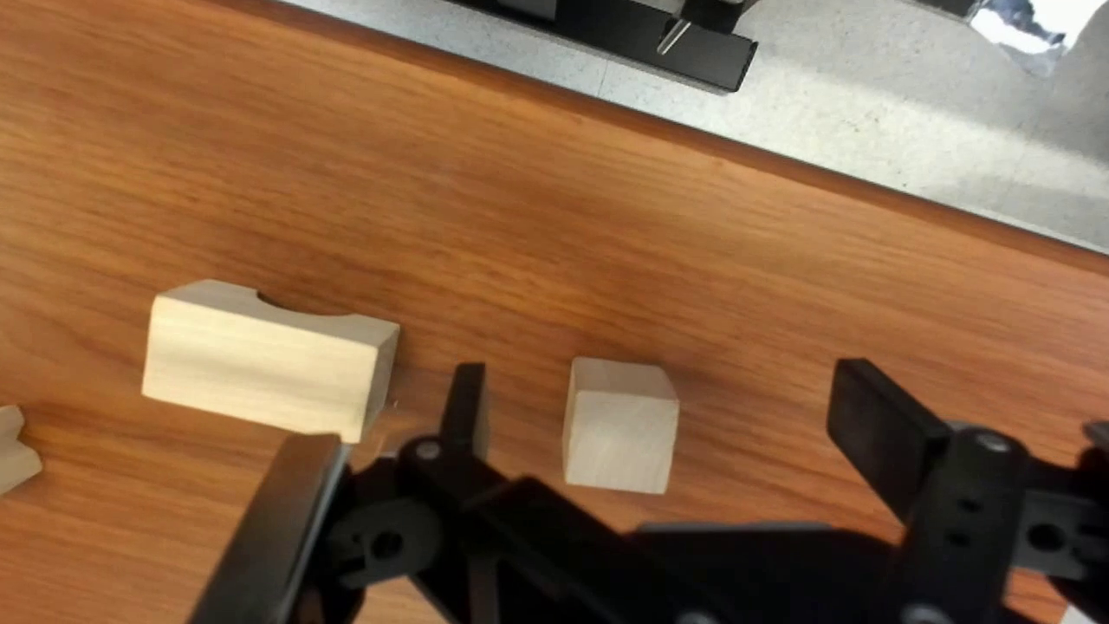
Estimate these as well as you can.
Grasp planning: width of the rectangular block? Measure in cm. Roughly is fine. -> I'd put it at 3 centimeters.
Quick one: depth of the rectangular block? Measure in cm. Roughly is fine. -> I'd estimate 18 centimeters.
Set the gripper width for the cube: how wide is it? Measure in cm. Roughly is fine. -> It measures about 3 centimeters.
